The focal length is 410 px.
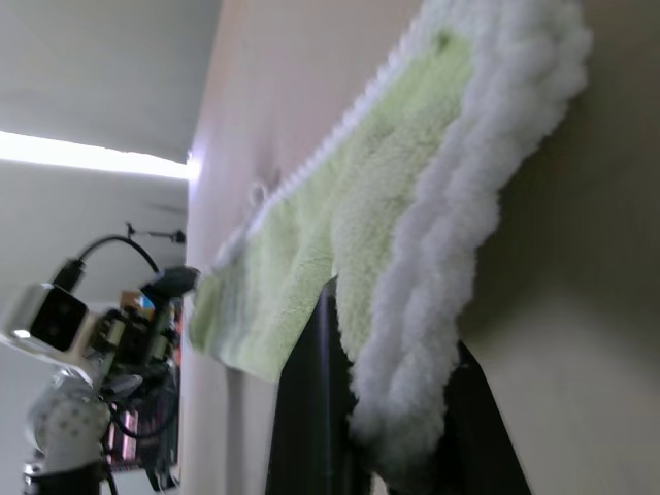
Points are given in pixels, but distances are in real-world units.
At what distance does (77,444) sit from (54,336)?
101 millimetres

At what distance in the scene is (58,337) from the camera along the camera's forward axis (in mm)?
329

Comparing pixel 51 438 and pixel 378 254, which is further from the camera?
pixel 51 438

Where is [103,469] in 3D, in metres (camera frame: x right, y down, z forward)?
(-0.204, 0.205, 0.370)

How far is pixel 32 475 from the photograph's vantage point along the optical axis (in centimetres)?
33.8

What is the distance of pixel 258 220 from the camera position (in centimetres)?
26.3

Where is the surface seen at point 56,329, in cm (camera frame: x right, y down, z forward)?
(-22.0, 6.7, 32.9)

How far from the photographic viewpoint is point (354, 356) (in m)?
0.061

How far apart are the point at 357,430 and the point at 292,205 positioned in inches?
6.67

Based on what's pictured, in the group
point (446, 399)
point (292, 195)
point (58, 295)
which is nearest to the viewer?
point (446, 399)

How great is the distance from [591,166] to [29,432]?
17.33 inches

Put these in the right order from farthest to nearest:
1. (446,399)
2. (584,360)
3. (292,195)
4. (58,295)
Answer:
(58,295), (292,195), (584,360), (446,399)

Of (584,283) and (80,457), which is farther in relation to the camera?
(80,457)

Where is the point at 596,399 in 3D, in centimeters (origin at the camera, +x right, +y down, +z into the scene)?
(6.0, 3.4, 8.9)

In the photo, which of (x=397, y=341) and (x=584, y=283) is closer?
(x=397, y=341)

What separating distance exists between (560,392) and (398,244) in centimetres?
6.4

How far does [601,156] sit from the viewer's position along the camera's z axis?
0.089 meters

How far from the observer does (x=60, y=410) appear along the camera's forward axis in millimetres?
344

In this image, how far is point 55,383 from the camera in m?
0.358

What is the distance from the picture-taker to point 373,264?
0.221ft

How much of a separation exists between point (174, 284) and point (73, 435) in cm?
15.4

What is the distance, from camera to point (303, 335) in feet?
0.214
